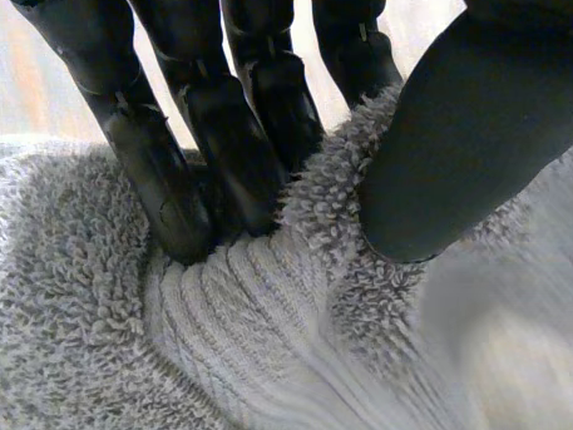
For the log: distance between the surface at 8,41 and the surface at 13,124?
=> 92 millimetres
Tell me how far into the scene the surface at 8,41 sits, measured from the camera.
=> 547 millimetres
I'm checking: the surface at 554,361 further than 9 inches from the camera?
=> Yes
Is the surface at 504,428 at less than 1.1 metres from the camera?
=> Yes
